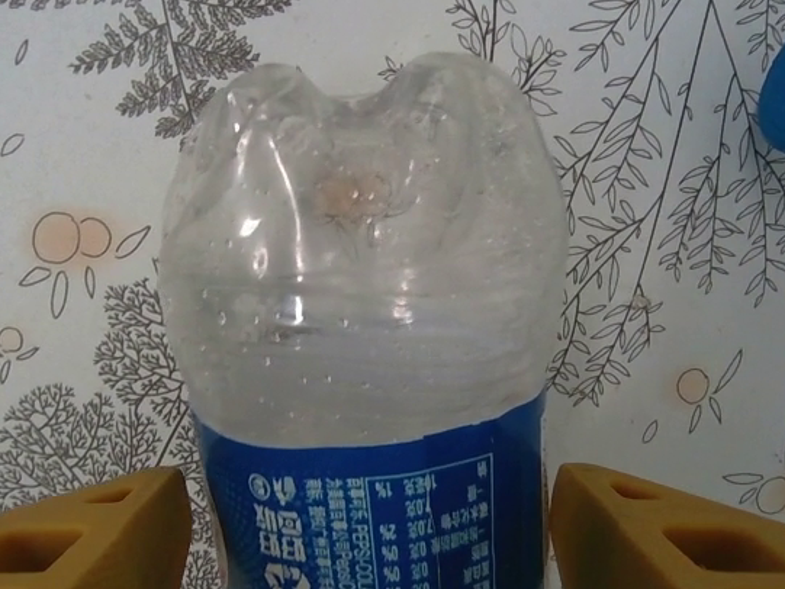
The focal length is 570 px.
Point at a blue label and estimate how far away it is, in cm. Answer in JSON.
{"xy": [412, 537], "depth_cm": 7.1}
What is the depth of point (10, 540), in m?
0.07
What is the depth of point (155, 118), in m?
0.12
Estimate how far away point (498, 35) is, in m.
0.12
